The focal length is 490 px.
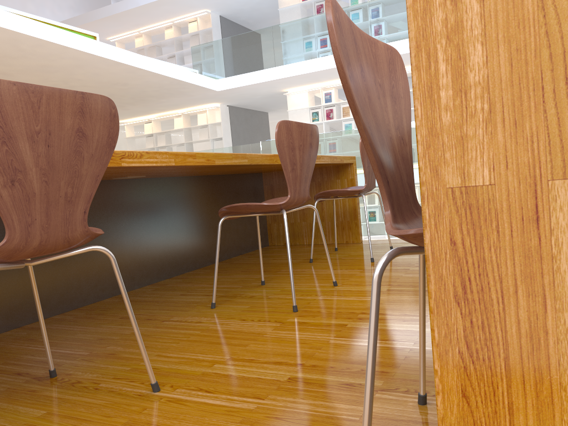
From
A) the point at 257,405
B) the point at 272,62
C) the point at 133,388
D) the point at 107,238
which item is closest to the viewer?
the point at 257,405

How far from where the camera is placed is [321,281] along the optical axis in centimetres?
226

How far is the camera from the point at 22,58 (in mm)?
7072

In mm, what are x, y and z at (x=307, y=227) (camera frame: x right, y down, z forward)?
(168, 107, 3588)

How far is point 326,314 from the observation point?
1702mm

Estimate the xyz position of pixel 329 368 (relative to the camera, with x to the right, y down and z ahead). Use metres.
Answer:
(0.11, 0.38, 1.22)

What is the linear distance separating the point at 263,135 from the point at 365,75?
1197cm

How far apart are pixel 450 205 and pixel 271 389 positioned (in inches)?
37.5

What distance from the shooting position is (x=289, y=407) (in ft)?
3.35

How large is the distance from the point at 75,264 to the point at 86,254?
0.25 ft

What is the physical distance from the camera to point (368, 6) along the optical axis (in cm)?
812

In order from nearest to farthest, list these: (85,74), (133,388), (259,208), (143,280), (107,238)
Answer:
(133,388) < (259,208) < (107,238) < (143,280) < (85,74)

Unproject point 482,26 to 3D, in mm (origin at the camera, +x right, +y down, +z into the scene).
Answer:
(102, -95, 252)

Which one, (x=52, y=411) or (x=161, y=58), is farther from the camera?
(x=161, y=58)

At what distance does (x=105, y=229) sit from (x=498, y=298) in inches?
89.6

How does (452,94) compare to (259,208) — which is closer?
(452,94)

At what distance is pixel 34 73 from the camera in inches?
306

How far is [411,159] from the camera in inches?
33.4

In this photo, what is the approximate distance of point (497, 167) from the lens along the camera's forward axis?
0.84ft

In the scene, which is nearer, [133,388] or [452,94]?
[452,94]

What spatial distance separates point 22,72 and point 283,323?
25.4 ft

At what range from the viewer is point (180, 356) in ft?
4.59

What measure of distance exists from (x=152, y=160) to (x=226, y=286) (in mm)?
934
